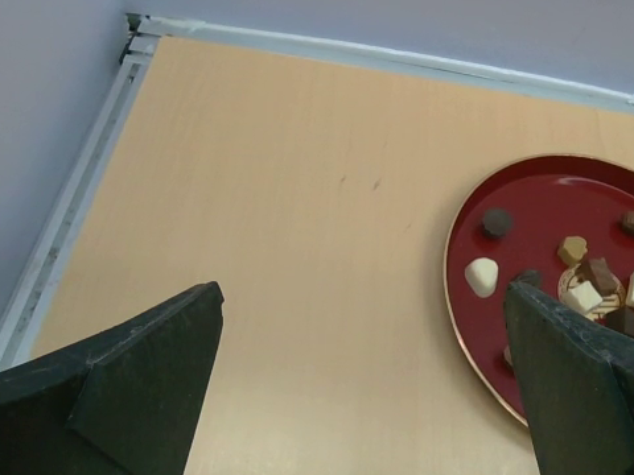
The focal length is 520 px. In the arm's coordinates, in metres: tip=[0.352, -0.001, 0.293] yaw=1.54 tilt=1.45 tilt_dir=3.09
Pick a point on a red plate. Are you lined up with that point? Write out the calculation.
Red plate: pixel (559, 195)
Going straight down, the gripper lands at: (321, 455)
Offset right in the image ≈ 0.231 m
Offset up in the image ≈ 0.252 m
Image right, in the arm's axes = (cos(yaw), sin(yaw)) = (cos(1.54), sin(1.54)) = (0.031, 1.000)
Image up, in the arm's axes = (-sin(yaw), cos(yaw)) = (-1.000, 0.031)
Move = offset right · image right + offset up · image up = 0.231 · (0.031, 1.000) + 0.252 · (-1.000, 0.031) = (-0.245, 0.239) m
Target = tip + move = (0.352, -0.001) + (-0.245, 0.239) = (0.107, 0.238) m
Distance to move = √((-0.245)² + 0.239²) = 0.342 m
Lined up (within 0.02 m)? 0.342 ≥ 0.02, so no
